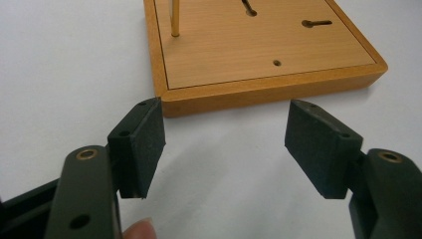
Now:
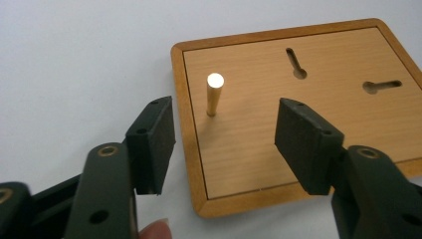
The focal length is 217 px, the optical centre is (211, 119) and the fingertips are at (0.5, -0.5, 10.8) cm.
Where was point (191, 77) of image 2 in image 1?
[159, 11]
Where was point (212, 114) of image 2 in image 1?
[176, 35]
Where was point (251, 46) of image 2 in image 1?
out of view
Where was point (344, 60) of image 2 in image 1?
[288, 6]
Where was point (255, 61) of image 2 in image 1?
[214, 4]
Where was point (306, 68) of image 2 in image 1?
[256, 9]
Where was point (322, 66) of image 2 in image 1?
[270, 9]
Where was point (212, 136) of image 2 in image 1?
[176, 50]
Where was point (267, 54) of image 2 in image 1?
out of view
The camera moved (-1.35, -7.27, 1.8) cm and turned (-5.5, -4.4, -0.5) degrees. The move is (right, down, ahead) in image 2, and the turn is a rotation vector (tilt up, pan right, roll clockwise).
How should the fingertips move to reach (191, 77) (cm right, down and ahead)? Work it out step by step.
Match in image 1: (159, 11)
Lens distortion: small
Corrected for the turn = (159, 11) rotated by (5.5, 4.4, 0.5) degrees = (175, -15)
Parallax in y = -15 − 77 = -92 px
Pixels from centre = -15 − 119 = -134 px
Depth = (focal length × move down − pixels from centre × move ahead) / parallax = (217 × (-7.27) − (-134) × 1.8) / (-92) = (-1577.59 − (-241.2)) / (-92) = -1336.39 / (-92) = 14.5 cm
Right of the camera = (x − centre x) × depth / focal length = (191 − 211) × 14.5 / 217 = -1.3 cm
Down from the camera = (y − centre y) × depth / focal length = (77 − 119) × 14.5 / 217 = -2.8 cm
From the fingertips = (right, down, depth) − fingertips = (-1.3, -2.8, 14.5) − (0.5, -0.5, 10.8) = (-1.8, -2.3, 3.7) cm
Between the fingers? no
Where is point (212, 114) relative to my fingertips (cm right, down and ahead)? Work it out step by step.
Match in image 1: (176, 35)
Lens distortion: small
Corrected for the turn = (176, 35) rotated by (5.5, 4.4, 0.5) degrees = (193, 11)
Parallax in y = 11 − 114 = -103 px
Pixels from centre = 11 − 119 = -108 px
Depth = (focal length × move down − pixels from centre × move ahead) / parallax = (217 × (-7.27) − (-108) × 1.8) / (-103) = (-1577.59 − (-194.4)) / (-103) = -1383.19 / (-103) = 13.4 cm
Right of the camera = (x − centre x) × depth / focal length = (212 − 211) × 13.4 / 217 = 0.1 cm
Down from the camera = (y − centre y) × depth / focal length = (114 − 119) × 13.4 / 217 = -0.3 cm
From the fingertips = (right, down, depth) − fingertips = (0.1, -0.3, 13.4) − (0.5, -0.5, 10.8) = (-0.4, 0.2, 2.6) cm
Between the fingers? no
